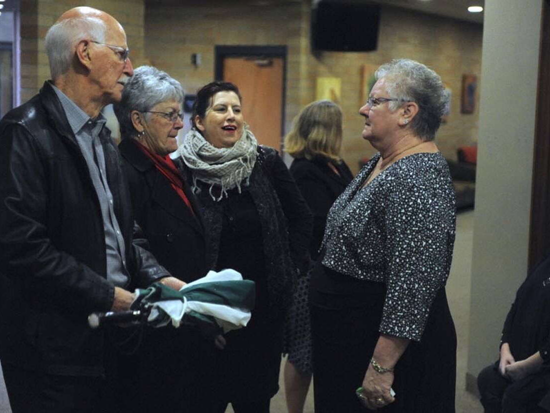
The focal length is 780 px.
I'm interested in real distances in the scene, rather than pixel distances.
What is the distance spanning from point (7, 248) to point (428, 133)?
119 cm

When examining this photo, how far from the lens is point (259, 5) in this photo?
9.73 metres

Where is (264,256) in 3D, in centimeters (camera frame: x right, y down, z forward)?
(-4, 18, 287)

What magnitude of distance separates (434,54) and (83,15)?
11.6m

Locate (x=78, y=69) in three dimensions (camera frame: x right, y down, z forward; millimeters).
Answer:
(-473, -330, 1883)

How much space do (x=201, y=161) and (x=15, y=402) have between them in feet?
4.15

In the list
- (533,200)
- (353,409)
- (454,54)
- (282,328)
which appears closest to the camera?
(353,409)

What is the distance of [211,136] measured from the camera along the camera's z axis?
2952 mm

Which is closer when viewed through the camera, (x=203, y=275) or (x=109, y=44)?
(x=109, y=44)

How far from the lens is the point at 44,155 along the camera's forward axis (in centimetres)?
177

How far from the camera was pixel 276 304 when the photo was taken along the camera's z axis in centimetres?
289

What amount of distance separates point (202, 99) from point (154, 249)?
729 millimetres

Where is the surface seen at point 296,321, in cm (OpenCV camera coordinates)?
(10, 50, 345)

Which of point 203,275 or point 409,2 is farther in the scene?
point 409,2

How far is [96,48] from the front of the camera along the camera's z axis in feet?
6.17

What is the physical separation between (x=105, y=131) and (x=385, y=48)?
32.7 ft

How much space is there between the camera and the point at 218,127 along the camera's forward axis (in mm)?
2937

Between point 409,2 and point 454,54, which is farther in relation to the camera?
point 454,54

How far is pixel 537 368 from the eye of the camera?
275 cm

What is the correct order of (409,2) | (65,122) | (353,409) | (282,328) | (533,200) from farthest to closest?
(409,2) → (533,200) → (282,328) → (353,409) → (65,122)

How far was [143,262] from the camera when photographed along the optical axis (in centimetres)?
212

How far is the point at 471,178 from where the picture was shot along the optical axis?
41.6ft

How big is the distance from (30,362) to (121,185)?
0.50 meters
